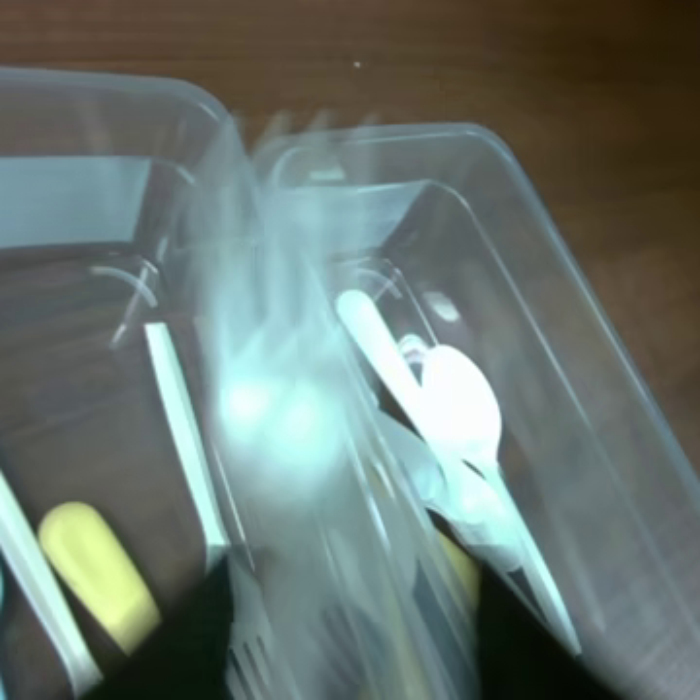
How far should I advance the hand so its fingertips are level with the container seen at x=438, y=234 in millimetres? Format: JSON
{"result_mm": 251}
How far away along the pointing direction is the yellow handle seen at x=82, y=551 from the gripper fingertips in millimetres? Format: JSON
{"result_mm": 105}
